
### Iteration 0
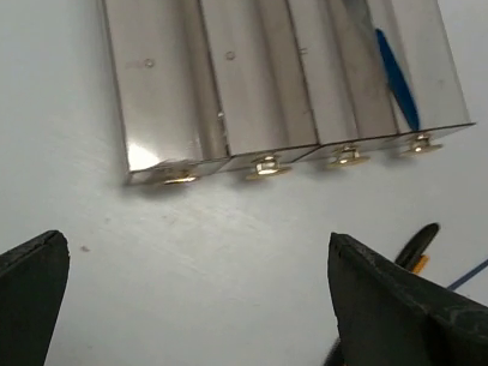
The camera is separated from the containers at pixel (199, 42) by 443 mm.
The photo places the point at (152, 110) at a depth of 424 mm.
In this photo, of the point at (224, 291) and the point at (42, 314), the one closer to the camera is the point at (42, 314).

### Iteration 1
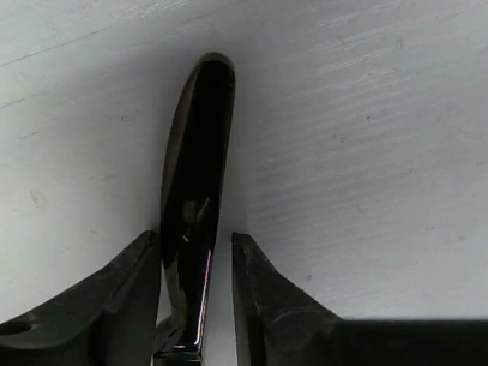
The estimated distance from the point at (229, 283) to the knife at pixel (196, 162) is 53 mm.

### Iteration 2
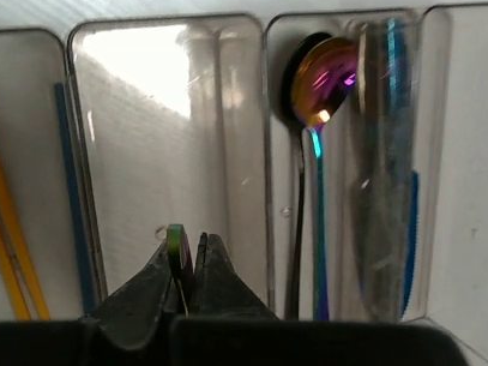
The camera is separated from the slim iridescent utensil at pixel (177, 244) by 127 mm.
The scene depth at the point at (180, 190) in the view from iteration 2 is 263 mm.
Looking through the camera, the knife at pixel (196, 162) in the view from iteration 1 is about 127 mm away.
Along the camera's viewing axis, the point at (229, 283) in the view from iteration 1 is 160 mm out.
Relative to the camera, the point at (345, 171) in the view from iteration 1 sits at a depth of 137 mm.
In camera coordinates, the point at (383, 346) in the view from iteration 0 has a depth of 101 mm.
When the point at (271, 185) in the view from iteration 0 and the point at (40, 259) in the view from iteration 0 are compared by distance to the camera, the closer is the point at (40, 259) in the view from iteration 0.
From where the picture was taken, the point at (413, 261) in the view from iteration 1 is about 157 mm away.
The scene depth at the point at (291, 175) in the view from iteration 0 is 453 mm.
